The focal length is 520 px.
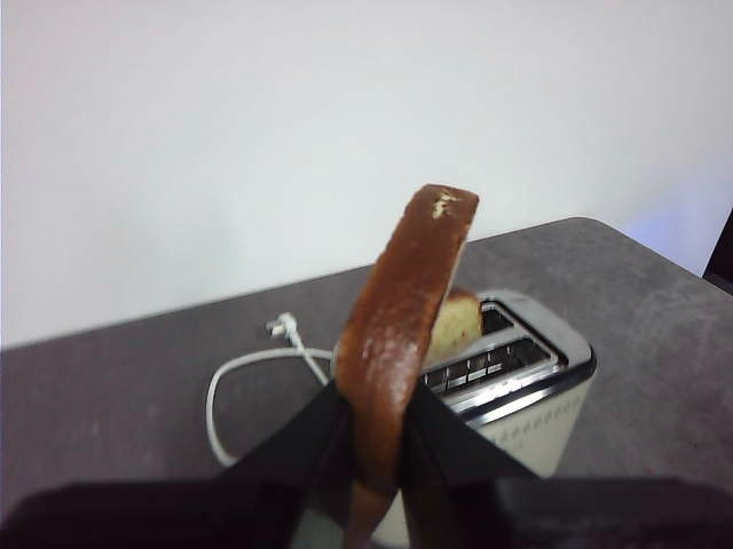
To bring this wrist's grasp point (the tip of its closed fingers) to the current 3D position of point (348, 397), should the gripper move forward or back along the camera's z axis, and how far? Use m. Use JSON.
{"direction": "back", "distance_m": 0.027}

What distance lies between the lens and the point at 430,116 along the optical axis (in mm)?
859

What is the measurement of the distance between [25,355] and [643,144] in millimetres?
1253

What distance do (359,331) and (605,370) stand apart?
75.6 cm

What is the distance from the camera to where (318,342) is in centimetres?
77.5

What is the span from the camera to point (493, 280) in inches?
37.51

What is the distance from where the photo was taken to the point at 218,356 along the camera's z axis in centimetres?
73.8

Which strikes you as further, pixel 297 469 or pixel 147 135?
pixel 147 135

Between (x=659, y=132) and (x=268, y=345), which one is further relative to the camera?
(x=659, y=132)

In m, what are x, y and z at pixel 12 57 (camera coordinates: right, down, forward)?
(-0.389, -0.234, 0.556)

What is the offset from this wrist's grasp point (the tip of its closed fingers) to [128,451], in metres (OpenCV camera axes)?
(-0.282, 0.176, 0.467)

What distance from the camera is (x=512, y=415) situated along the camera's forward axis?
17.62 inches

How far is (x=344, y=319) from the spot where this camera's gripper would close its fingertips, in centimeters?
69.8

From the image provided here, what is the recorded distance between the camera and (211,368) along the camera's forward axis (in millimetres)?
717

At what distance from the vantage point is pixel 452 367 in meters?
0.483

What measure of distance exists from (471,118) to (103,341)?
0.685m

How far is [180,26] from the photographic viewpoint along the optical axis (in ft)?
2.029

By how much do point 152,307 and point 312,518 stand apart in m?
0.793

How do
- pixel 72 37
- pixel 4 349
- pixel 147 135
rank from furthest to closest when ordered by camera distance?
pixel 4 349
pixel 147 135
pixel 72 37

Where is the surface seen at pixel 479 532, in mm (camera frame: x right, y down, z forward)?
(12, 31, 62)

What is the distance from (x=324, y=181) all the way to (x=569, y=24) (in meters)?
0.505

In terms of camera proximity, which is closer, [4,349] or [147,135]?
[147,135]

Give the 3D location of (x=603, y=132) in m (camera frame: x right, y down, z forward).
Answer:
(0.478, -0.300, 1.096)

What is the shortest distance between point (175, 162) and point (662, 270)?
901mm

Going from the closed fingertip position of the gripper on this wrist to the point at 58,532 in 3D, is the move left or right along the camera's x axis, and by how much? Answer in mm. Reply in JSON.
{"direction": "left", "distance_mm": 31}

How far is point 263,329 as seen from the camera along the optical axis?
0.793 meters

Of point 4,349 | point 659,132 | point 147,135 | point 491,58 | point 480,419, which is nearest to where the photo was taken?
point 480,419
